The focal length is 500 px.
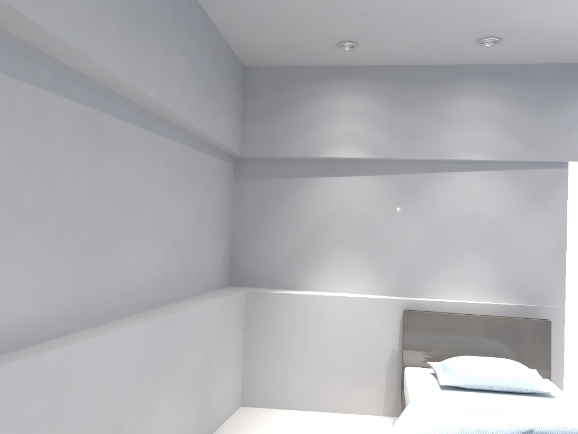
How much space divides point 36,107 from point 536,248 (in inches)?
138

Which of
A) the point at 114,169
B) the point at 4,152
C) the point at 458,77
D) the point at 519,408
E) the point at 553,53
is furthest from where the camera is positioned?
the point at 458,77

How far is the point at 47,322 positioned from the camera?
1953mm

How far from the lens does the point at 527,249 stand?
3.84 metres

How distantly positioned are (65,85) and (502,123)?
316cm

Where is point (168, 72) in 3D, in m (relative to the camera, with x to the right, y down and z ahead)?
(-0.64, -0.76, 2.64)

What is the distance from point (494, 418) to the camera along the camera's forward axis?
256 cm

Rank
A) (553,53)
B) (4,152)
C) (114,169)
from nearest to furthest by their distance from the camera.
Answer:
(4,152), (114,169), (553,53)

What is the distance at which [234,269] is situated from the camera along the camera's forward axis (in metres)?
4.26

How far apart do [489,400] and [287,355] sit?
1523 mm

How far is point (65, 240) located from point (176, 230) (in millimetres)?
1109

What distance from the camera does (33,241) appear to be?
186 cm

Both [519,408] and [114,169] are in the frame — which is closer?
[114,169]

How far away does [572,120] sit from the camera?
12.4 ft

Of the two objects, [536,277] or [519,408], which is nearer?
[519,408]

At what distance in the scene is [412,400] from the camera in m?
2.66

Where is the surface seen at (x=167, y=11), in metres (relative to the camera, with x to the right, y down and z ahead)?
(-0.63, -1.07, 2.61)

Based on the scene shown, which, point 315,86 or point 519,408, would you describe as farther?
point 315,86

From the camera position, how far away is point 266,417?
3.71 meters

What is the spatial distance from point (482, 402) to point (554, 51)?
252 centimetres

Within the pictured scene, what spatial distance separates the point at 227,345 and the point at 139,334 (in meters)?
1.25

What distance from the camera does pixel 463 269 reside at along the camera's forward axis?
3.92m

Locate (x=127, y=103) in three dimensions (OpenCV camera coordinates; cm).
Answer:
(-80, -56, 249)
